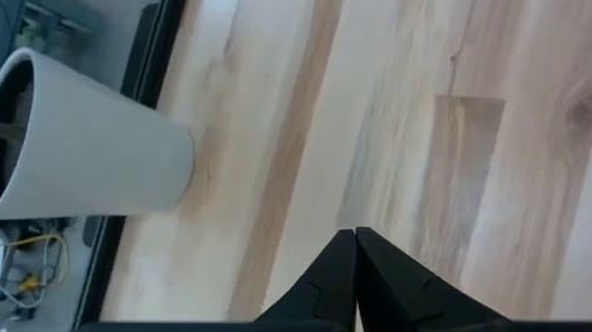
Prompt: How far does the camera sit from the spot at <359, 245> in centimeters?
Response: 9.1 cm

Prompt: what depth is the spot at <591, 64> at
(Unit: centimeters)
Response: 18.3 cm

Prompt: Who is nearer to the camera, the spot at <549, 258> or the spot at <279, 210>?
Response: The spot at <549, 258>

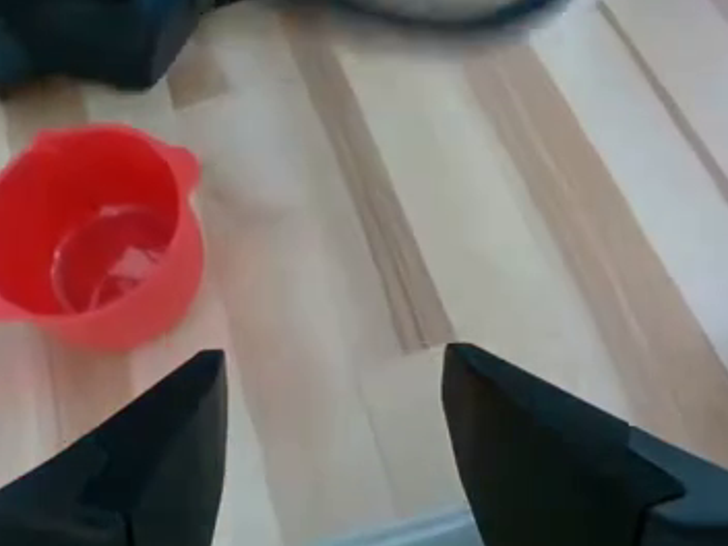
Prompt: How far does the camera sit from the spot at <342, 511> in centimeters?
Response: 24.8 cm

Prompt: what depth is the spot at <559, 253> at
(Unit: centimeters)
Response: 29.1 cm

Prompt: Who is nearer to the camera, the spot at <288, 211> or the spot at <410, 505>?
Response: The spot at <410, 505>

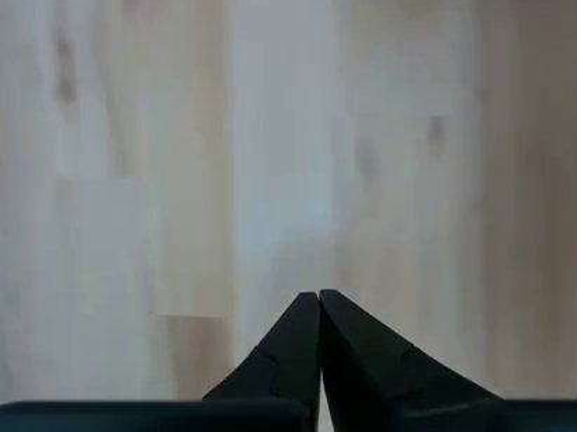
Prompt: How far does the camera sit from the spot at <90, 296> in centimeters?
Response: 20.4 cm

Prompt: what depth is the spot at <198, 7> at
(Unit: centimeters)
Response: 19.0 cm

